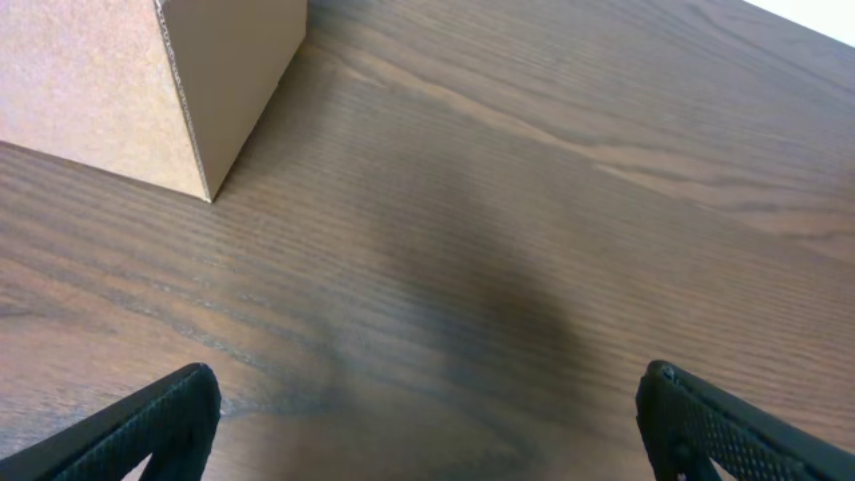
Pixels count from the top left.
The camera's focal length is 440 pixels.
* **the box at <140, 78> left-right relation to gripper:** Left.
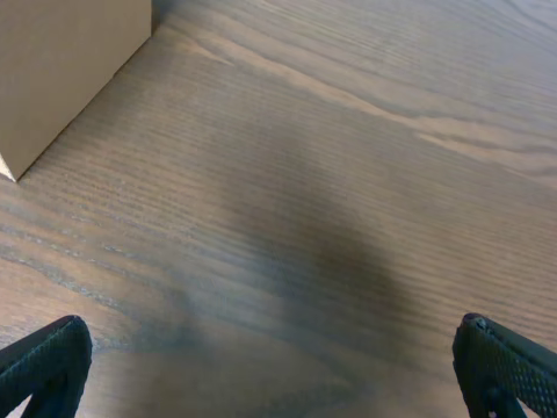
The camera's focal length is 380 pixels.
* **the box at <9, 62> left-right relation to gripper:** Left.
